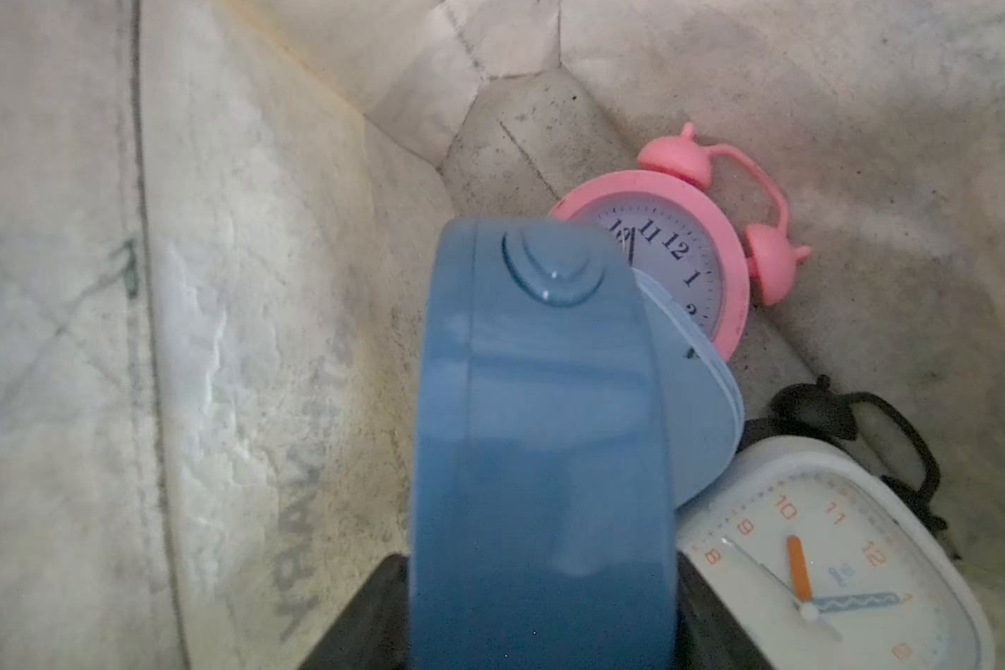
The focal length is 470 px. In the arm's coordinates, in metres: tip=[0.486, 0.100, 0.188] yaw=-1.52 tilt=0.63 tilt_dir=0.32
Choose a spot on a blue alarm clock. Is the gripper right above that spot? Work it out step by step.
Blue alarm clock: at (529, 472)
Where the gripper would land: (535, 575)
Error right in the image ≈ 0.004 m
Error up in the image ≈ 0.025 m
Image right, in the arm's axes = (cos(yaw), sin(yaw)) = (cos(-1.52), sin(-1.52)) = (0.051, -0.999)
Image up, in the arm's axes = (-sin(yaw), cos(yaw)) = (0.999, 0.051)
Move = error right × image right + error up × image up = 0.004 × (0.051, -0.999) + 0.025 × (0.999, 0.051) = (0.025, -0.003) m
New position = tip + move = (0.486, 0.100) + (0.025, -0.003) = (0.511, 0.097) m
Length of the move = √(0.025² + (-0.003)²) = 0.025 m
Lined up (within 0.02 m)? 0.025 ≥ 0.02, so no
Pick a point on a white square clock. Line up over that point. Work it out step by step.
White square clock: at (843, 588)
Where the gripper would land: (535, 575)
Error right in the image ≈ 0.091 m
Error up in the image ≈ -0.030 m
Image right, in the arm's axes = (cos(yaw), sin(yaw)) = (cos(-1.52), sin(-1.52)) = (0.051, -0.999)
Image up, in the arm's axes = (-sin(yaw), cos(yaw)) = (0.999, 0.051)
Move = error right × image right + error up × image up = 0.091 × (0.051, -0.999) + (-0.030) × (0.999, 0.051) = (-0.025, -0.092) m
New position = tip + move = (0.486, 0.100) + (-0.025, -0.092) = (0.461, 0.008) m
Length of the move = √((-0.025)² + (-0.092)²) = 0.095 m
Lined up already (within 0.02 m)? 0.095 ≥ 0.02, so no
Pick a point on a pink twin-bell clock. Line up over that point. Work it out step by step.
Pink twin-bell clock: at (668, 251)
Where the gripper would land: (535, 575)
Error right in the image ≈ 0.039 m
Error up in the image ≈ 0.092 m
Image right, in the arm's axes = (cos(yaw), sin(yaw)) = (cos(-1.52), sin(-1.52)) = (0.051, -0.999)
Image up, in the arm's axes = (-sin(yaw), cos(yaw)) = (0.999, 0.051)
Move = error right × image right + error up × image up = 0.039 × (0.051, -0.999) + 0.092 × (0.999, 0.051) = (0.094, -0.034) m
New position = tip + move = (0.486, 0.100) + (0.094, -0.034) = (0.580, 0.066) m
Length of the move = √(0.094² + (-0.034)²) = 0.100 m
Lined up already (within 0.02 m)? 0.100 ≥ 0.02, so no
